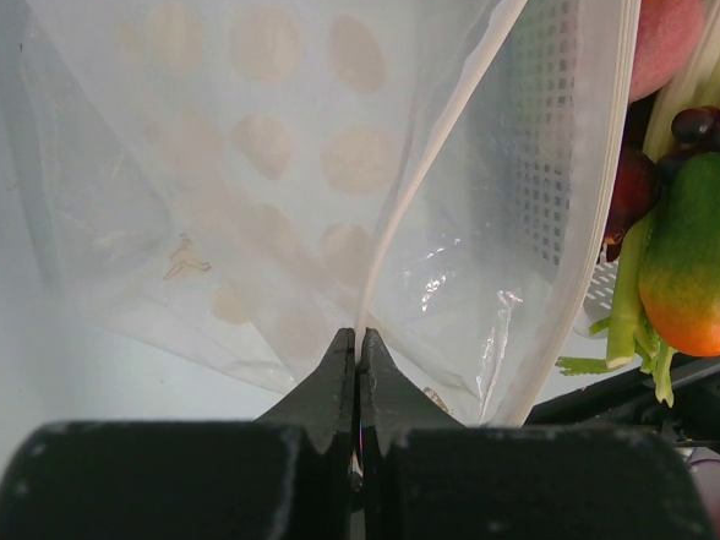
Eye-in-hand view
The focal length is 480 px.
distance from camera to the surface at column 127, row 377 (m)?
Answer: 0.297 meters
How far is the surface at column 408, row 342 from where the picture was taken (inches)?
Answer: 14.4 inches
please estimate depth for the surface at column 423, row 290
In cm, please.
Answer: 36.0 centimeters
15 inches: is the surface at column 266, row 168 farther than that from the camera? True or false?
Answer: False
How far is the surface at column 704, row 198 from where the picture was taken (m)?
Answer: 0.258 meters
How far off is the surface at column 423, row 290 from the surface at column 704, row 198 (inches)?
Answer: 7.1 inches
